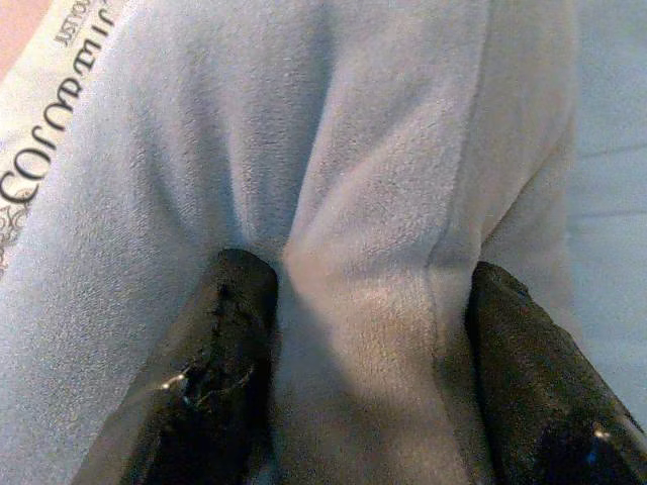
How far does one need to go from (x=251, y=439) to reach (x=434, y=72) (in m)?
0.073

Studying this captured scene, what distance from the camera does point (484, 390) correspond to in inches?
2.99

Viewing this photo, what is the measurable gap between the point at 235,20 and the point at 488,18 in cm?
4.7

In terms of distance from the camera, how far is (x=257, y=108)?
82mm

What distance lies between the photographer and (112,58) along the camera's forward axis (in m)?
0.088

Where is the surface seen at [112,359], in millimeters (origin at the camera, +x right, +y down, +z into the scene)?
(-43, 25, 84)

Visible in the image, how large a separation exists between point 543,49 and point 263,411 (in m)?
0.093

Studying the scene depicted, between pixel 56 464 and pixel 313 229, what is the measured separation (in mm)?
67

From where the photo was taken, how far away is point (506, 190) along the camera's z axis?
0.296ft

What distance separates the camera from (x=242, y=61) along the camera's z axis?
0.263 feet

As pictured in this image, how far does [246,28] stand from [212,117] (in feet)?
0.061

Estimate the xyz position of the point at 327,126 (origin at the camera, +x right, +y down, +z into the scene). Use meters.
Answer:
(0.001, -0.022, 0.080)

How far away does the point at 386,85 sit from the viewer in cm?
7.5

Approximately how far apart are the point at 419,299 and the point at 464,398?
0.020 m

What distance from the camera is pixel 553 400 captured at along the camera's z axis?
0.197 ft

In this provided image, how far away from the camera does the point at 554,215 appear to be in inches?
4.43

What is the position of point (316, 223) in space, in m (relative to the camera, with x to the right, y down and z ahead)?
(-0.001, -0.003, 0.086)

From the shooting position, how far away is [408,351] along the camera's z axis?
2.91 inches
